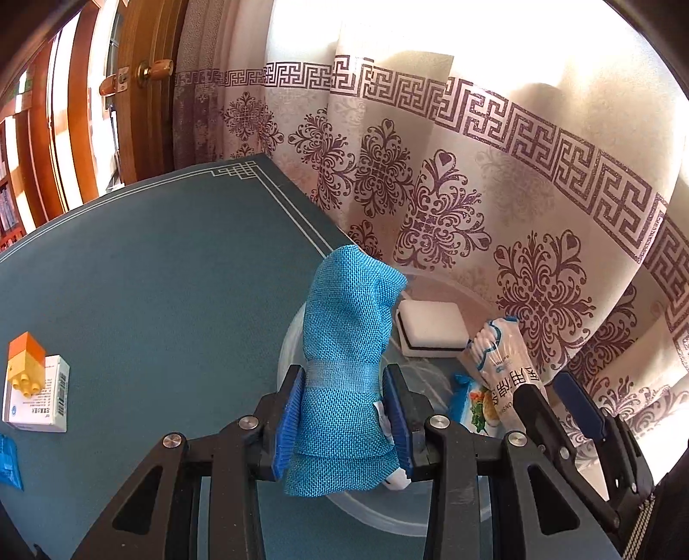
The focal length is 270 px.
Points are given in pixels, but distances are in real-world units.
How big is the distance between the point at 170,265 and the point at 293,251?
137mm

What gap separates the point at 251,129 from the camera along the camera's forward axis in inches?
23.28

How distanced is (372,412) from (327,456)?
2.6 cm

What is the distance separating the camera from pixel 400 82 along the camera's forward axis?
9.22 inches

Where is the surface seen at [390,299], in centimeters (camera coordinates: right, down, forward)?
(2.0, -0.2, 11.7)

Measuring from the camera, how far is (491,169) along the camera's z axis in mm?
193

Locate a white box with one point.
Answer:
[39,396]

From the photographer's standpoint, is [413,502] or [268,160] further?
[268,160]

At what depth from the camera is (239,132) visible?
0.577m

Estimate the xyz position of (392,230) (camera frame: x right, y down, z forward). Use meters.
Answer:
(0.063, -0.099, 0.350)

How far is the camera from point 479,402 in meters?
0.181

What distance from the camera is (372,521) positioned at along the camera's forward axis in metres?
0.110

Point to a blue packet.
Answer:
(9, 461)

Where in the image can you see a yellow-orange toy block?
(26, 362)

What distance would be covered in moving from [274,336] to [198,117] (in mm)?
795

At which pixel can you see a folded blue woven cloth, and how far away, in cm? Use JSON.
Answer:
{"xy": [345, 336], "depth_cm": 10.9}

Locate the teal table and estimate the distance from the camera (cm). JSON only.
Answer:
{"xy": [151, 280], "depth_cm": 21.6}

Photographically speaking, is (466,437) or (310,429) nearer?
(466,437)

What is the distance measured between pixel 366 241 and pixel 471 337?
0.227 meters

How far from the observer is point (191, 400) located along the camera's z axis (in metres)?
0.160

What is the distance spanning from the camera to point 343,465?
9.0 cm

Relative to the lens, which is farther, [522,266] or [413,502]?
[522,266]

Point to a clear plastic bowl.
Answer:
(293, 340)
